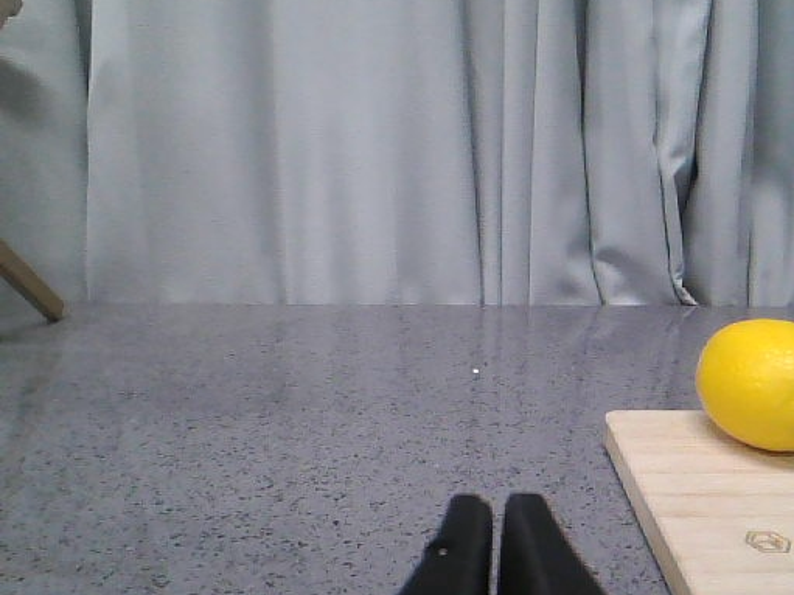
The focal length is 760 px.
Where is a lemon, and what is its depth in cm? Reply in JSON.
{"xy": [779, 386], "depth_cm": 35.3}
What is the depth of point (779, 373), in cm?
35.5
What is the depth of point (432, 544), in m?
0.094
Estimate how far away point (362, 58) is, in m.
0.683
